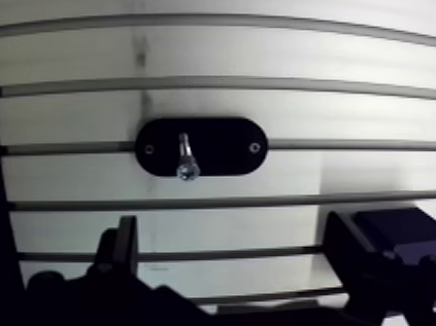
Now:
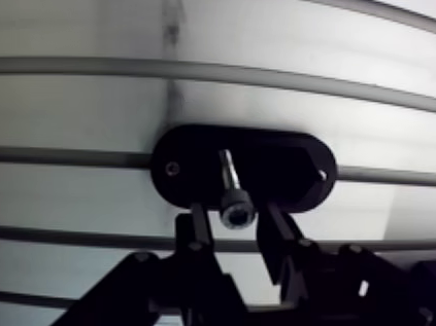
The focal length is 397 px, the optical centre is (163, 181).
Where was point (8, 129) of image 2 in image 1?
[36, 132]
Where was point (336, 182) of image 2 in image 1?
[268, 151]
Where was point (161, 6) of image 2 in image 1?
[132, 41]
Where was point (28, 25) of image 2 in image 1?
[44, 60]
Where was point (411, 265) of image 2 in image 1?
[351, 216]
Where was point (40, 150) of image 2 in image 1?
[59, 145]
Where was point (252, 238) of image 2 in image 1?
[213, 197]
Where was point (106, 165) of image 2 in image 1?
[105, 151]
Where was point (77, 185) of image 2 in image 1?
[86, 167]
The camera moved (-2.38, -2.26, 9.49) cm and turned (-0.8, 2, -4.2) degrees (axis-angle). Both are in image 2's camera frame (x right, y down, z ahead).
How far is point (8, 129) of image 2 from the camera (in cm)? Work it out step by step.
Same point in image 1: (36, 132)
Lens distortion: too large to triangulate
Estimated depth ≈ 20.4 cm
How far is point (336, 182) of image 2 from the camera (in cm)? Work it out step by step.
Same point in image 1: (268, 151)
Lens distortion: too large to triangulate
Estimated depth ≈ 22.0 cm
